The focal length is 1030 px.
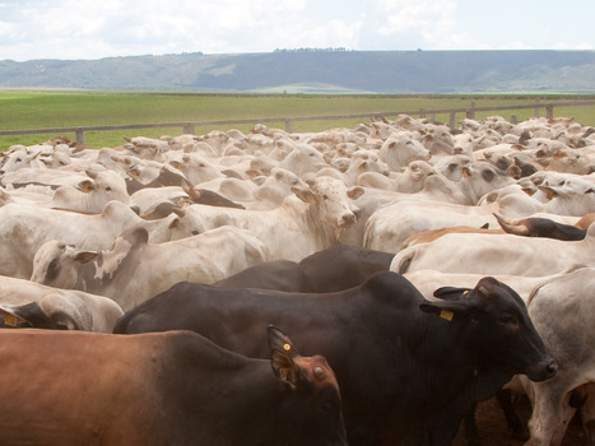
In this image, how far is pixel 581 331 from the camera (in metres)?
6.13

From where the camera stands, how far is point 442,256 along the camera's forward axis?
7.70 meters

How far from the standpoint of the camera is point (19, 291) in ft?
21.1

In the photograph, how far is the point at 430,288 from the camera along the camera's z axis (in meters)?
6.72

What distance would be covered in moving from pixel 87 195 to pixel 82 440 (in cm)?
742

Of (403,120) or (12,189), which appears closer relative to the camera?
(12,189)

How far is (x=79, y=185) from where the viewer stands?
11601 millimetres

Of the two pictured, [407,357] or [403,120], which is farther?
[403,120]

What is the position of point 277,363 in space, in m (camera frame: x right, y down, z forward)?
(-0.09, 0.62, 4.53)

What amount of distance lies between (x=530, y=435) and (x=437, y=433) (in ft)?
2.68

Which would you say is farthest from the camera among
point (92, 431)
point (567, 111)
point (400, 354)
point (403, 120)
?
point (567, 111)

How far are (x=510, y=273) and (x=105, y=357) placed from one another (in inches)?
151

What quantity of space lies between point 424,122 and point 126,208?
15974 mm

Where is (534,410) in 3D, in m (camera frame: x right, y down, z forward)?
(1.42, 1.13, 6.36)

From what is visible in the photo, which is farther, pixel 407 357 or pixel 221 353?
pixel 407 357

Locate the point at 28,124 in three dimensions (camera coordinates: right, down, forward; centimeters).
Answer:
(-1535, -565, 5800)

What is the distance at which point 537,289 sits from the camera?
6.36 m

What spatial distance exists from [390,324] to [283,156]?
39.5ft

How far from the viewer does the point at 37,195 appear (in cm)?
1223

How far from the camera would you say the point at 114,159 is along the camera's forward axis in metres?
15.6

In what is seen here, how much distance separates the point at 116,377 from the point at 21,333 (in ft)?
1.81

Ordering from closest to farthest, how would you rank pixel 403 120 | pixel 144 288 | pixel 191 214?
pixel 144 288 < pixel 191 214 < pixel 403 120

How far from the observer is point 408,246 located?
8374 millimetres
